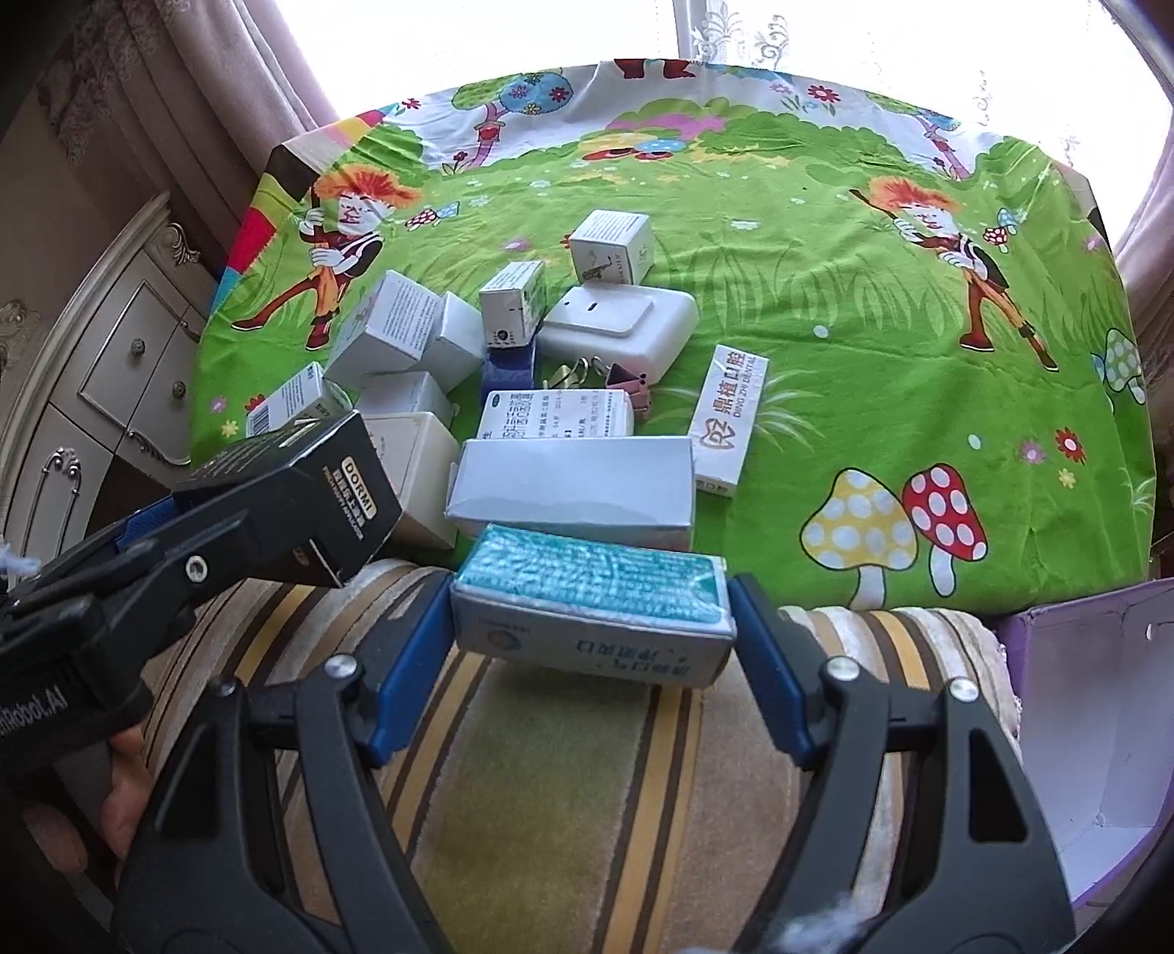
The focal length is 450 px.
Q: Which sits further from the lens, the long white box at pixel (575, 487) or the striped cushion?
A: long white box
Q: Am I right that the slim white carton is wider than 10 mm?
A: yep
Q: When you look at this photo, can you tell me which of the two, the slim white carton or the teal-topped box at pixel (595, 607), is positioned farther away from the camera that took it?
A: slim white carton
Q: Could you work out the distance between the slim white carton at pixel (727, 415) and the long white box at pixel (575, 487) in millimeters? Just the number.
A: 97
